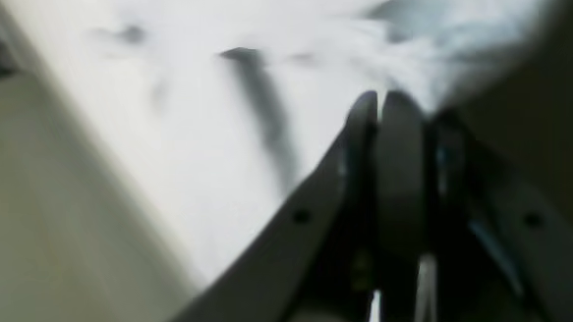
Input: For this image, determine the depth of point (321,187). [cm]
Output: about 9 centimetres
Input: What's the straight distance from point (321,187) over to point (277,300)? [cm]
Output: about 3 centimetres
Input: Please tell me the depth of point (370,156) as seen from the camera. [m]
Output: about 0.10 metres
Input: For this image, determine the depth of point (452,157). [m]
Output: about 0.09 metres
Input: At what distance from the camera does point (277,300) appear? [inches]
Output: about 3 inches
